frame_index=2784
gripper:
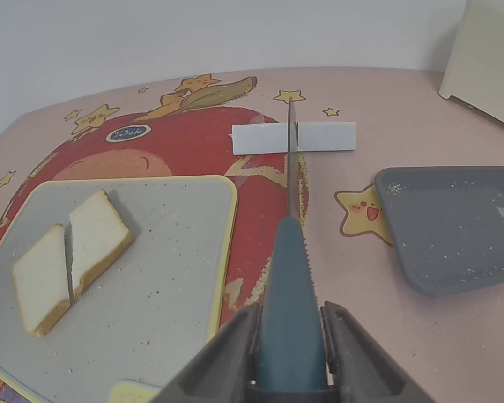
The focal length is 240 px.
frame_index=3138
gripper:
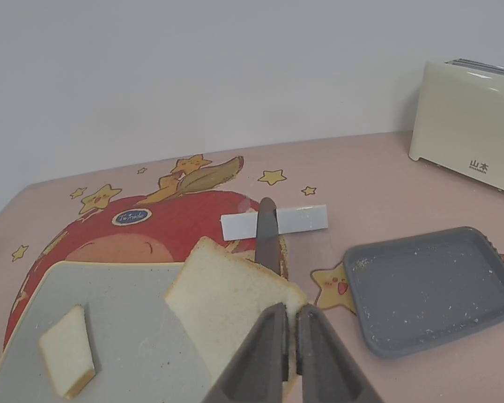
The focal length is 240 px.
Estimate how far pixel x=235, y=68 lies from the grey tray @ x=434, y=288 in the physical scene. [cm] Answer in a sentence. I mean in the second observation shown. It comes to 41.0 cm.
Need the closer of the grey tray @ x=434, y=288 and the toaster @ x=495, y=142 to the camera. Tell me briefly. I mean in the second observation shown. Should be the grey tray.
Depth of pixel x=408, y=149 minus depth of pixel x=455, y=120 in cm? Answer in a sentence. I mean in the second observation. Pixel x=408, y=149 sits 11.5 cm further back.
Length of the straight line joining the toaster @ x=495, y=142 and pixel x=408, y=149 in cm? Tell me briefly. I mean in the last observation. roughly 16.0 cm
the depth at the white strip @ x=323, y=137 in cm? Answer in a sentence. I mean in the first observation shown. I'd estimate 21.1 cm.
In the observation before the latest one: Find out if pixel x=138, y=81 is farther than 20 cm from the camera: Yes.
